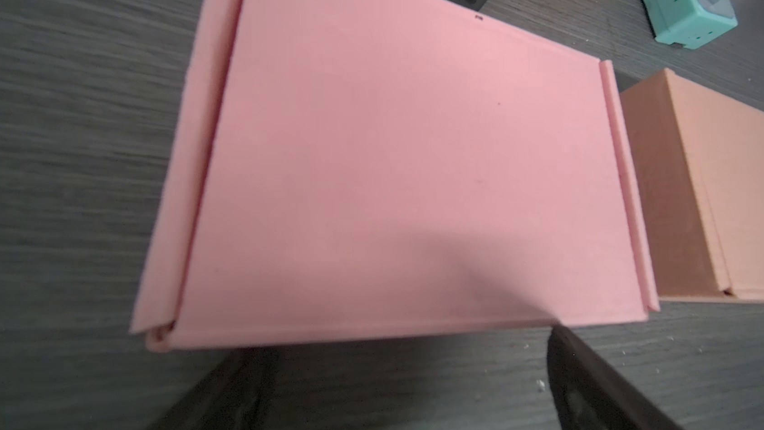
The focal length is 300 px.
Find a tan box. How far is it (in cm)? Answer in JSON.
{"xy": [734, 185], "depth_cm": 15.1}
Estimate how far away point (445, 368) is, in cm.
11.8
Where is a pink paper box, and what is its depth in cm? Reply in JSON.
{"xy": [402, 181], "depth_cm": 9.1}
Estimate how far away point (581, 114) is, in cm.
12.7
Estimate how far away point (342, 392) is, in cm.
10.3
